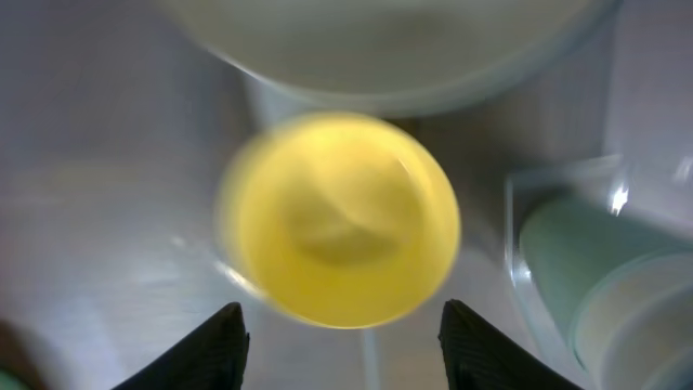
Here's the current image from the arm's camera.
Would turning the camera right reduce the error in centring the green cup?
yes

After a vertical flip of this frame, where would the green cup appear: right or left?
right

